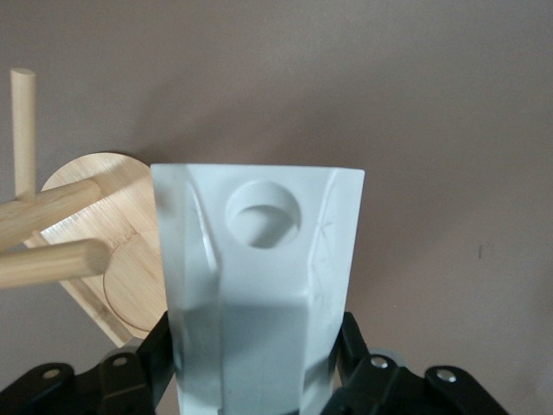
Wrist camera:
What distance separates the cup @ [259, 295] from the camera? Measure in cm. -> 13.6 centimeters.
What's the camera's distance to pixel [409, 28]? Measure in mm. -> 385 millimeters.
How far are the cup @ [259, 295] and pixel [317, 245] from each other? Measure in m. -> 0.031 meters.
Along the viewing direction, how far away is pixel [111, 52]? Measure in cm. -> 32.0 centimeters.
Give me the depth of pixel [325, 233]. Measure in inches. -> 5.6 inches.
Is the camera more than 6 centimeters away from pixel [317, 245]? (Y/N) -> Y.
